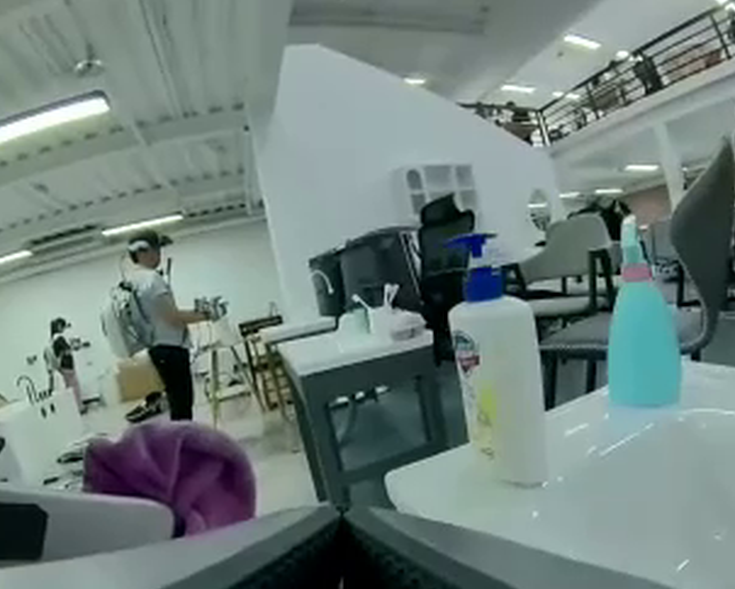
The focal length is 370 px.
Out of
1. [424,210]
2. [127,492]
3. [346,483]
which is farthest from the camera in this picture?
[424,210]

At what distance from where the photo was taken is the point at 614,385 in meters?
0.352

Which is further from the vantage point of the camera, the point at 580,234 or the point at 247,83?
the point at 247,83

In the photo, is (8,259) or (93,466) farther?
(8,259)

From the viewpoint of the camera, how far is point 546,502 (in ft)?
0.745

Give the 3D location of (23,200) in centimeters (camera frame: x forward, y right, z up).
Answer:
(315.9, -385.9, 116.6)

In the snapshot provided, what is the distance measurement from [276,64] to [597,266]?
2.353m

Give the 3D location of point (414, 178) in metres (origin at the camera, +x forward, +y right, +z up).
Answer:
(3.709, 0.488, 1.190)

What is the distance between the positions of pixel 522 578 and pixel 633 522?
8.10 inches

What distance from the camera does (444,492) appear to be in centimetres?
26.8

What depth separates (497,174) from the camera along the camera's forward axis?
13.840 feet

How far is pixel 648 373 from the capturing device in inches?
12.53

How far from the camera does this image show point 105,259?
13.556 feet

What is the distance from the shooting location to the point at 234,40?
87.81 inches

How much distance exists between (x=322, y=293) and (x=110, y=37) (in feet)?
7.481

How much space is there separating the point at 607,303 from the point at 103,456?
1.480 meters

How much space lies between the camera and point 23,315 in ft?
11.896

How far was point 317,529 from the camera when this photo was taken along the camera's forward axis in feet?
0.277

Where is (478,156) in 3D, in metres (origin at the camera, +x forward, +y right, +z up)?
(4.133, 1.292, 1.616)

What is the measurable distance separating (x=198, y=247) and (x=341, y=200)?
6.703ft

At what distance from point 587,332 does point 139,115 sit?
11.534 feet

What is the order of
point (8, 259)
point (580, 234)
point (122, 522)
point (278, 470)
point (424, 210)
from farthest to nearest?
point (8, 259), point (424, 210), point (278, 470), point (580, 234), point (122, 522)

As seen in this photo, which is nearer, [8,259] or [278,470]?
[278,470]
